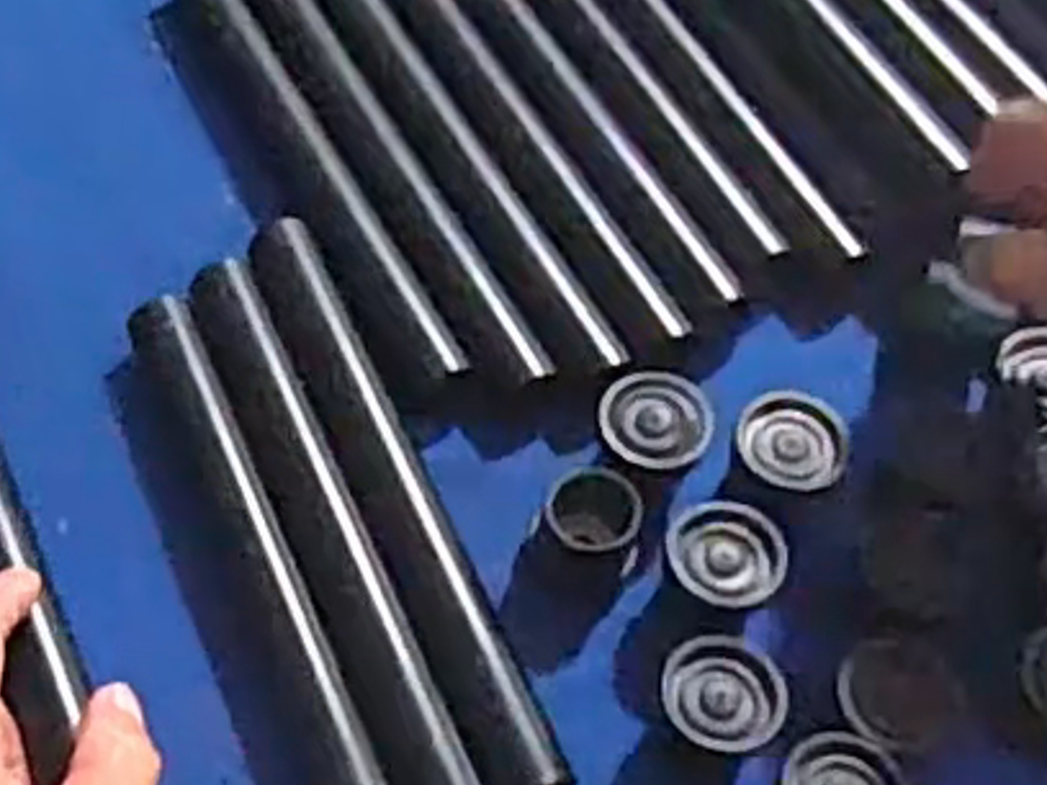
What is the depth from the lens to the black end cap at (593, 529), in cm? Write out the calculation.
Edge pixels: (592, 466), (592, 576)
Actual span across the view ≈ 3.5 cm
Apparent span = 576 - 466 = 110 px
Focal length ≈ 1540 px
Depth = focal length × actual span / apparent span = 1540 × 3.5 / 110 = 49.0 cm
